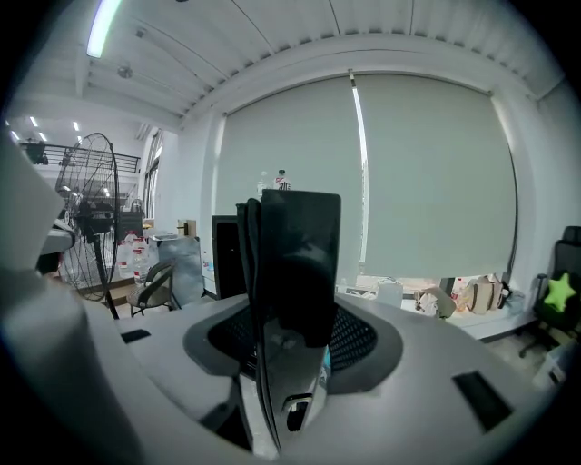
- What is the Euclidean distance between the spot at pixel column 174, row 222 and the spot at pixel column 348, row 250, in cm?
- 258.8 centimetres
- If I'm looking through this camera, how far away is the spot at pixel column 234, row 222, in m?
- 0.558 metres
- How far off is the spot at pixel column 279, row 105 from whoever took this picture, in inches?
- 49.4 inches
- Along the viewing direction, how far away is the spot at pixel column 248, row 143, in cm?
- 144.0 centimetres
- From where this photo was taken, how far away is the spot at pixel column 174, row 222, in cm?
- 190.0 centimetres
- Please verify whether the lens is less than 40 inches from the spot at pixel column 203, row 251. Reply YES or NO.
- NO
